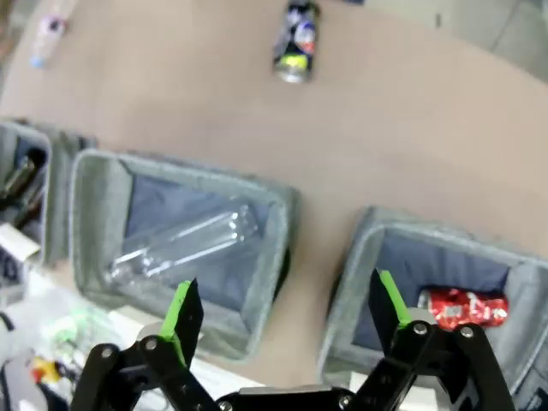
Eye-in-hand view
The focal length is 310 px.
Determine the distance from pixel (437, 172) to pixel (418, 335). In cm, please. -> approx 34.4 centimeters
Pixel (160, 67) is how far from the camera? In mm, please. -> Approximately 439 millimeters.
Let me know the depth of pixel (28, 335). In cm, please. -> Roughly 52.4 centimeters.
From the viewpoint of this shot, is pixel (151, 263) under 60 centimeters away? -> Yes
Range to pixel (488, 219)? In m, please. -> It's about 0.365 meters away.
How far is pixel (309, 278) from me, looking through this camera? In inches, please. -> Somewhere near 16.3 inches.
